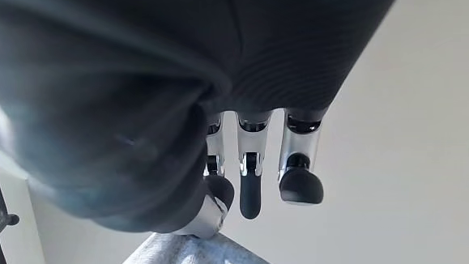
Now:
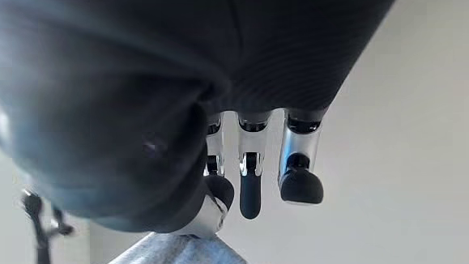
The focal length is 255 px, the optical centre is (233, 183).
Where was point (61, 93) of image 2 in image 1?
on the gripper
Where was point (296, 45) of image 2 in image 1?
on the gripper
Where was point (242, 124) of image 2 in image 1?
on the gripper
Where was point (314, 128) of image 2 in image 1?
on the gripper
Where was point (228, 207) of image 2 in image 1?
on the gripper
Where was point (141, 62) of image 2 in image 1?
on the gripper
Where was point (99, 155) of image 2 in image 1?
on the gripper
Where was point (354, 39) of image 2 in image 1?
on the gripper
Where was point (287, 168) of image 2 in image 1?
on the gripper
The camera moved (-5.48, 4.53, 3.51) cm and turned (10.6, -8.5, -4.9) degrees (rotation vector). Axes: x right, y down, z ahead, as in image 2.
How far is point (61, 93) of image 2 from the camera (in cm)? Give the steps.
Same point in image 1: it moves with the camera, so can't triangulate
Depth ≈ 4.7 cm
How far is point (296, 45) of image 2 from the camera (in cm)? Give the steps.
Same point in image 1: it moves with the camera, so can't triangulate
Depth ≈ 6.1 cm
